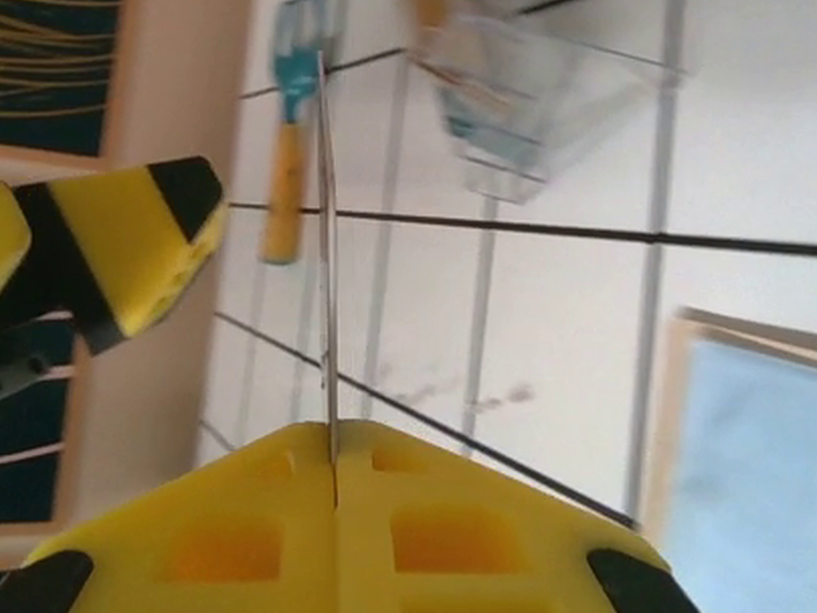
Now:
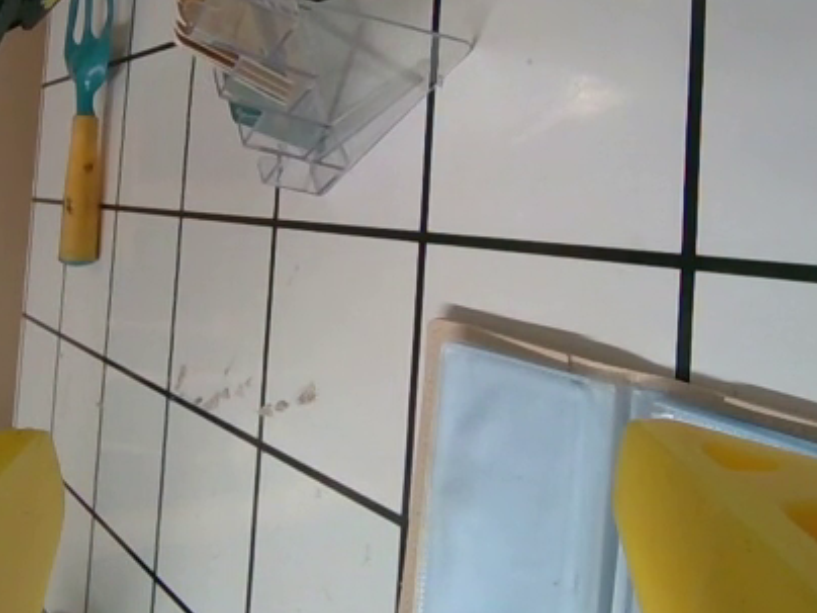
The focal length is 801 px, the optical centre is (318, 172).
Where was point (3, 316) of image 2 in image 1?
[196, 315]
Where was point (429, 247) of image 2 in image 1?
[658, 247]
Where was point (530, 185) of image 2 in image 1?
[776, 186]
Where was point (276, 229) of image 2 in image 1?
[483, 230]
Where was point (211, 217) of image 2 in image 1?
[414, 219]
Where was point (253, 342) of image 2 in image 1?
[462, 341]
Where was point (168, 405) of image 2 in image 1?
[368, 401]
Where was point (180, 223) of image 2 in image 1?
[383, 225]
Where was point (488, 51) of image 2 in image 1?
[728, 55]
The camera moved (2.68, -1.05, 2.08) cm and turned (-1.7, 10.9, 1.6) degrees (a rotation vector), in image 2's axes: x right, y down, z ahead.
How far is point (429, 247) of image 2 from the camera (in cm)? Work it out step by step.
Match in image 1: (658, 247)
Lens distortion: small
Corrected for the turn = (658, 247) rotated by (1.7, -10.9, -1.6) degrees = (491, 212)
Parallax in x = 491 - 429 = 62 px
Pixels from centre = 491 - 318 = 173 px
Depth = (focal length · move right - pixels from centre · move ahead) / parallax = (801 · 2.68 - 173 · 2.08) / 62 = (2146.68 - 359.84) / 62 = 1786.84 / 62 = 28.8 cm
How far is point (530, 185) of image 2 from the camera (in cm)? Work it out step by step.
Match in image 1: (776, 186)
Lens distortion: small
Corrected for the turn = (776, 186) rotated by (1.7, -10.9, -1.6) degrees = (592, 152)
Parallax in x = 592 - 530 = 62 px
Pixels from centre = 592 - 318 = 274 px
Depth = (focal length · move right - pixels from centre · move ahead) / parallax = (801 · 2.68 - 274 · 2.08) / 62 = (2146.68 - 569.92) / 62 = 1576.76 / 62 = 25.4 cm
